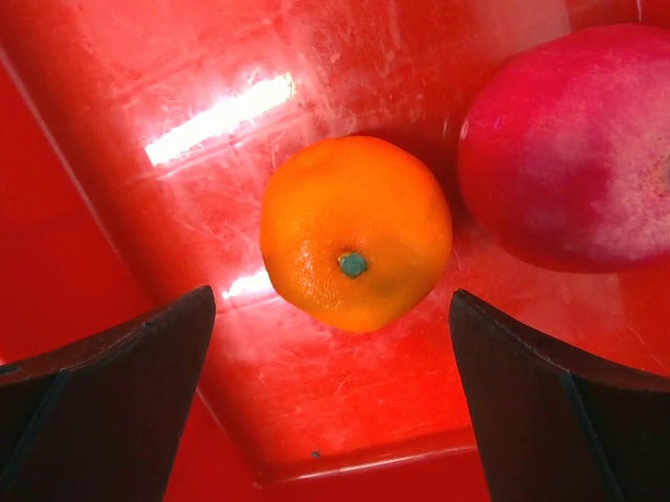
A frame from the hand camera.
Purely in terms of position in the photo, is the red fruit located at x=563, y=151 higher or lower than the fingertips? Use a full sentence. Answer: The red fruit located at x=563, y=151 is higher in the photo.
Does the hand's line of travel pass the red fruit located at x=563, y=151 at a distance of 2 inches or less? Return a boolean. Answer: False
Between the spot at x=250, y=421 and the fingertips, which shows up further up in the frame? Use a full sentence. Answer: In the frame, the fingertips appear further up.
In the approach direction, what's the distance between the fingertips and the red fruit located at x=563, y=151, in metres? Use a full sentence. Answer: In the pointing direction, the distance still to close between the jaws and the red fruit located at x=563, y=151 is 0.010 metres.
